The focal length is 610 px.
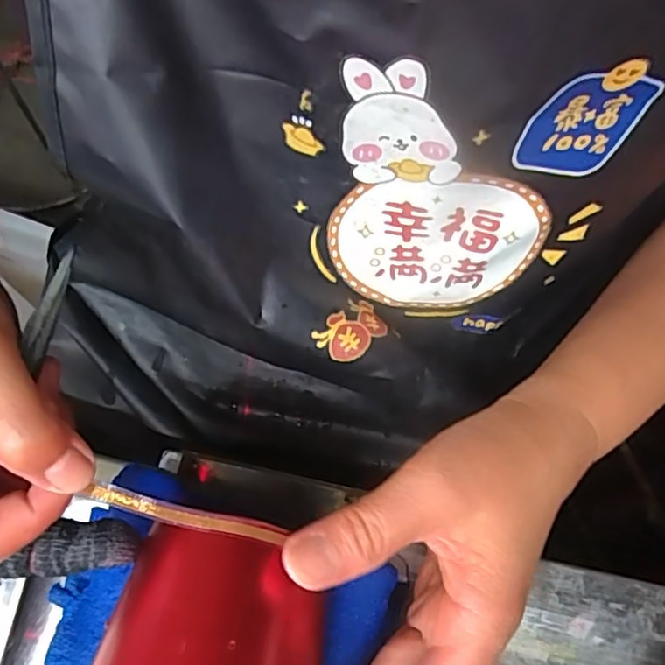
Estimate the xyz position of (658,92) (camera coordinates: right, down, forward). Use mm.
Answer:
(100, -72, 205)

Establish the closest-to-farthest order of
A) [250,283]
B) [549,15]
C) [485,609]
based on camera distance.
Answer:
[549,15], [485,609], [250,283]

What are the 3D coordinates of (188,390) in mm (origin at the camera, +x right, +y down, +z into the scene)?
(-87, 36, 362)

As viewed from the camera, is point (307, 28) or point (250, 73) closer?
point (307, 28)

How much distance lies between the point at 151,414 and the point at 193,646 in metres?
0.192

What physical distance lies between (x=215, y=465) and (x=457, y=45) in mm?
200

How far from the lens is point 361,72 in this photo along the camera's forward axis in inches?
7.83

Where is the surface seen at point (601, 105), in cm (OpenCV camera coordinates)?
(8.4, -6.9, 20.6)

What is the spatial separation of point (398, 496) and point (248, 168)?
0.131 metres

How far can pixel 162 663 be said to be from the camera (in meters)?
0.189

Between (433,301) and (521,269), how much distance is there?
4.0 cm

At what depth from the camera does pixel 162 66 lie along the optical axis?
205 millimetres

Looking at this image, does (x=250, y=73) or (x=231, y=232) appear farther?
(x=231, y=232)

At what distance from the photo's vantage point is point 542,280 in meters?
0.284

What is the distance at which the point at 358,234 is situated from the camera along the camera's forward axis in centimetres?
26.2

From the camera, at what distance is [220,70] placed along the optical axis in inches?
8.33

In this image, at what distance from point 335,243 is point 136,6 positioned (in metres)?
0.111

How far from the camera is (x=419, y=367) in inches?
11.38

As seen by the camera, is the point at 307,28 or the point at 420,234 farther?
the point at 420,234

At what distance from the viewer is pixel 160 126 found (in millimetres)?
213

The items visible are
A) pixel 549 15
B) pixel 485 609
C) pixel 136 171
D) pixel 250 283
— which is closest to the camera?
pixel 549 15

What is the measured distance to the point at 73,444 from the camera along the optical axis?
19.6 centimetres

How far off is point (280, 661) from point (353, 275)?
0.162 m
